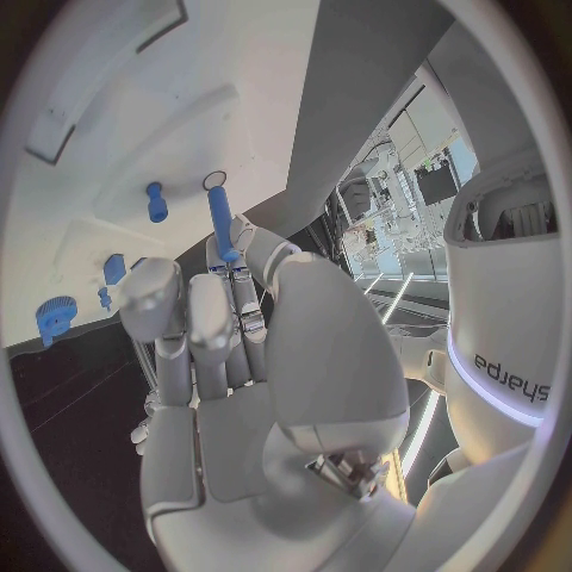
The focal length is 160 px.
- Estimate the distance that separates the short peg near (157, 200) and point (203, 143).
- It's about 43 millimetres.
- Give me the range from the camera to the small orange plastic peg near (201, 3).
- There isn't a small orange plastic peg in this view.
